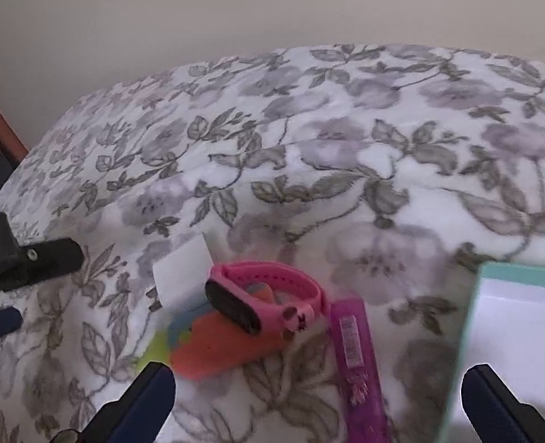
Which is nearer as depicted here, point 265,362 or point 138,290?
point 265,362

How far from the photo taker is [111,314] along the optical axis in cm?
24.5

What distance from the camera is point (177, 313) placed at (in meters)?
0.205

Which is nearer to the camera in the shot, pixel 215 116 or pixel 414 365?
pixel 414 365

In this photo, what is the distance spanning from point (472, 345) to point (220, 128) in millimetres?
305

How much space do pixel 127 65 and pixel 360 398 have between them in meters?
0.728

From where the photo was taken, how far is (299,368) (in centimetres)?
17.2

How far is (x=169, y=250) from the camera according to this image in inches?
10.38

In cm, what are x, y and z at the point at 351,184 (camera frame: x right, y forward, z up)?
(5.4, 23.5, 2.6)

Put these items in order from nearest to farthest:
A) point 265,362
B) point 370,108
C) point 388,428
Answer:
point 388,428 < point 265,362 < point 370,108

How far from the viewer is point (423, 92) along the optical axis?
28.5cm

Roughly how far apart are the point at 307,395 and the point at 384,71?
31.3 centimetres

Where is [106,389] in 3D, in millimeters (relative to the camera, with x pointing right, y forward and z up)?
(-122, 204, -112)

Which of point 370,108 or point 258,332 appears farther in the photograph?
point 370,108

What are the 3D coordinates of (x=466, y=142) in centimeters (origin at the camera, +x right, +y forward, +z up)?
(14.4, 23.0, 6.4)

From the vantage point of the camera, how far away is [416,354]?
155 mm

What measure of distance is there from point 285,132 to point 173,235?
0.432ft

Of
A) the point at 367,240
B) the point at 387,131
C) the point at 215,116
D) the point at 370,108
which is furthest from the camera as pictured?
the point at 215,116

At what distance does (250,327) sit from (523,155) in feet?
0.738

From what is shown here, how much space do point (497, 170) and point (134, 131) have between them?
0.426 meters

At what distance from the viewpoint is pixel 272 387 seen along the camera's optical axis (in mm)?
171

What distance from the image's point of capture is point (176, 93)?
0.465 meters

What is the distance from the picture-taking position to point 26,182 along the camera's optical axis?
0.530 m
